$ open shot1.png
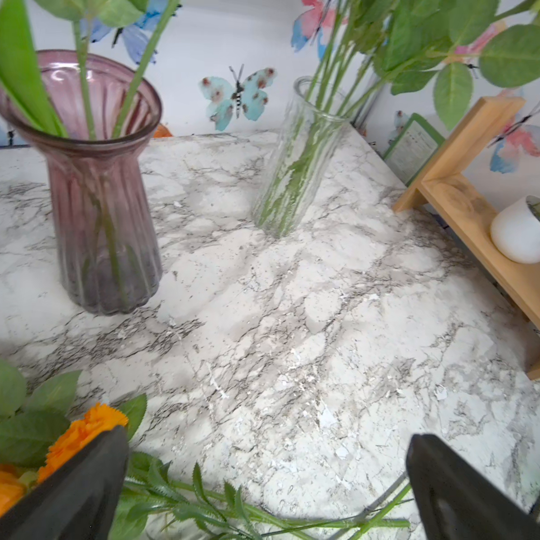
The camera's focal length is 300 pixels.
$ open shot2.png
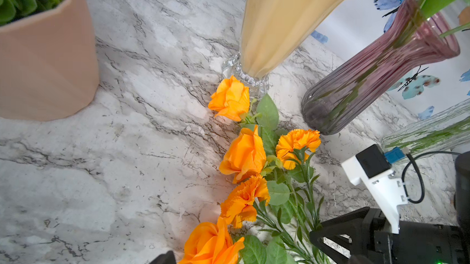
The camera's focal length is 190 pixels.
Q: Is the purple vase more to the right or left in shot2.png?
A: right
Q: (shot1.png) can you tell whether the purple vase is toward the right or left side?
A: left
